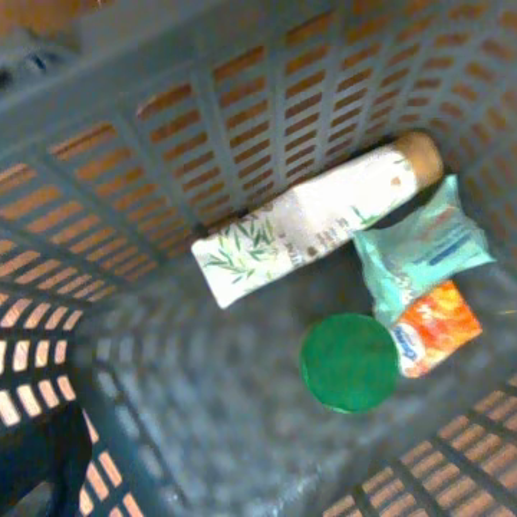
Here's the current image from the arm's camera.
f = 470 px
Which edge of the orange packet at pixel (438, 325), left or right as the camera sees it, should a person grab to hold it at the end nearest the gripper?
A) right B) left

B

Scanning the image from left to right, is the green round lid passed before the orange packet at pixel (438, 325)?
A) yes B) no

A

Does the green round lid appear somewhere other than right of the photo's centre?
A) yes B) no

B

